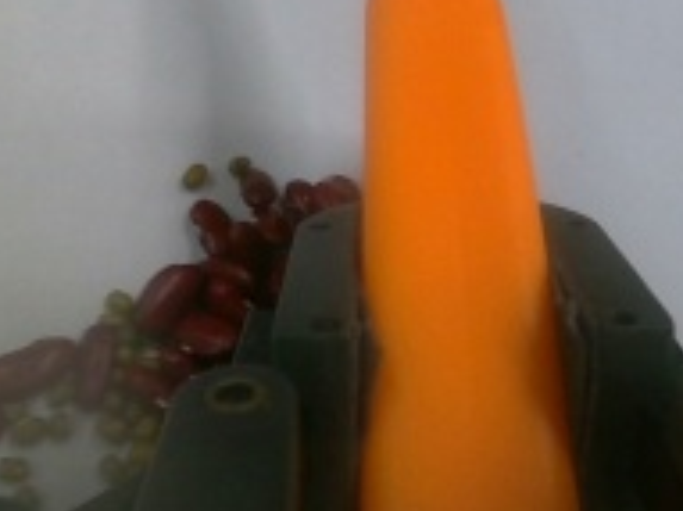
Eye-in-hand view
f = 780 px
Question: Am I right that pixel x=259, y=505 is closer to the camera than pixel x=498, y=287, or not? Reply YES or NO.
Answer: YES

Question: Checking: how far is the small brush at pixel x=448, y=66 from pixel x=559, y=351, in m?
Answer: 0.035 metres

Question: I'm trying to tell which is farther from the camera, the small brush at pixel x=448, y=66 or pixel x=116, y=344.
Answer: pixel x=116, y=344

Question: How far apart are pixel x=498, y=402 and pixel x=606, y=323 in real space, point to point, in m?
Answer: 0.013 metres

